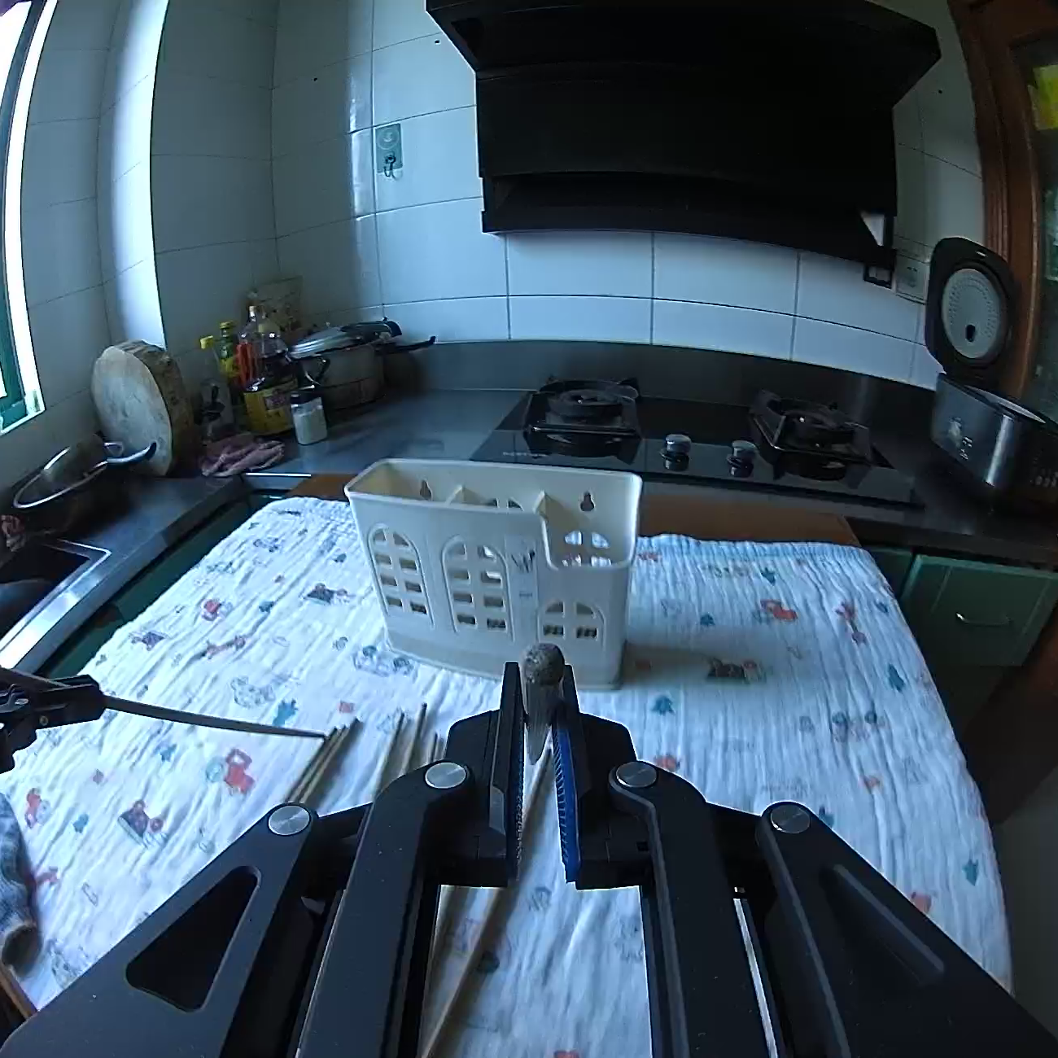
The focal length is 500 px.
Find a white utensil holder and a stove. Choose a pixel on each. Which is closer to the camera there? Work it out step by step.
White utensil holder: at (489, 560), depth ≈ 31.6 cm
Stove: at (778, 442), depth ≈ 79.3 cm
Depths: 31.6 < 79.3
Closer: white utensil holder
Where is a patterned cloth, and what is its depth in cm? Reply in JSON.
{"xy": [774, 670], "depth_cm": 36.1}
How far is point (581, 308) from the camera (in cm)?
104.3
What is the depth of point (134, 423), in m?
0.764
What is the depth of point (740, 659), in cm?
37.4
